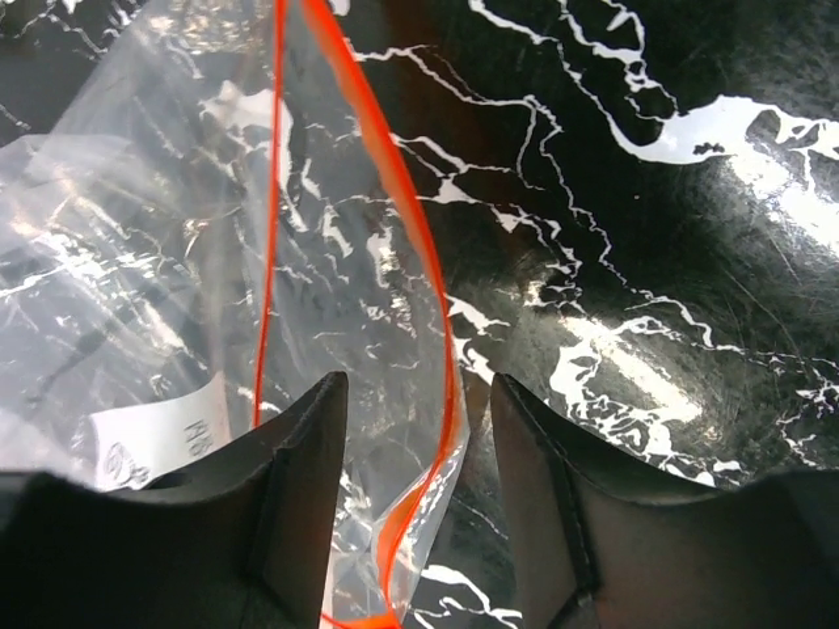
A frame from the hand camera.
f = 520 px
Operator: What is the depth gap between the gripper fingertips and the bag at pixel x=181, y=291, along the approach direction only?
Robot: ~8.0 centimeters
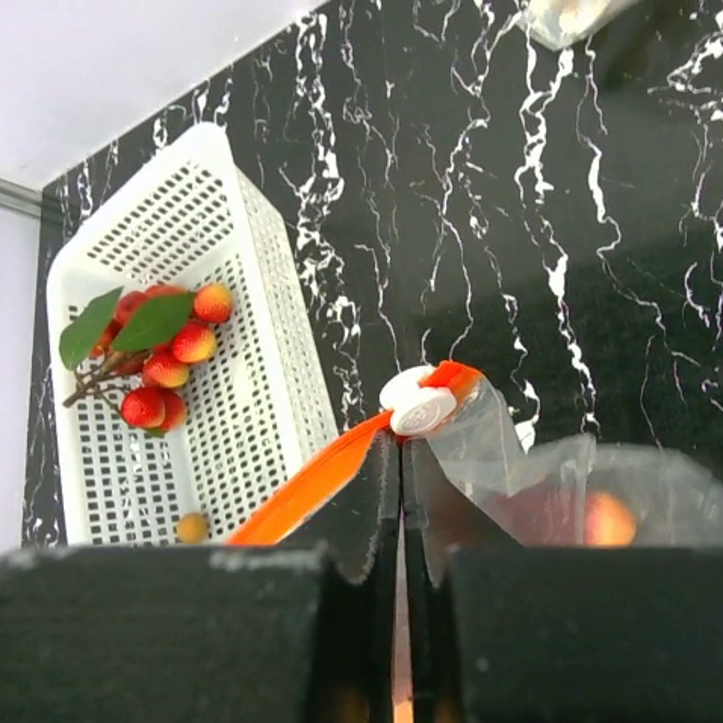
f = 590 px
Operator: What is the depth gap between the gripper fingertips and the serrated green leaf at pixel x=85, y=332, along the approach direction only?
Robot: ~25.9 centimeters
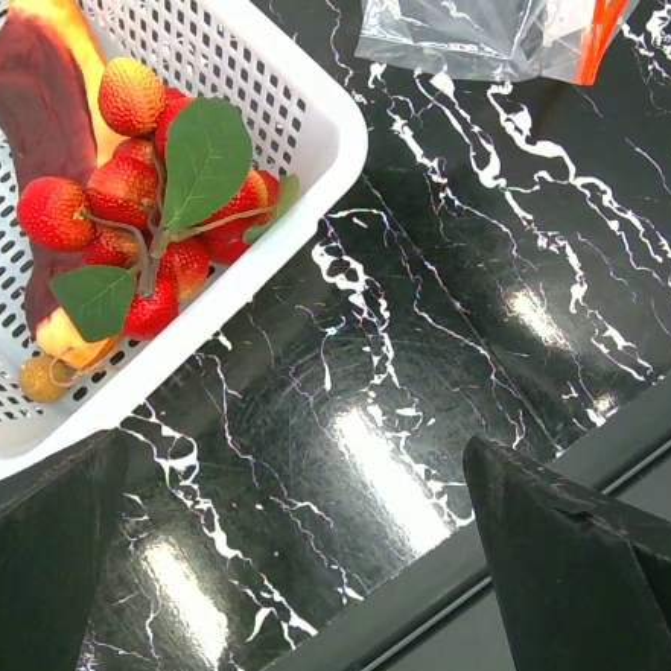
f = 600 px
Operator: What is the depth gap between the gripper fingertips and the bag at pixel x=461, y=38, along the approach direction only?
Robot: ~36.7 centimeters
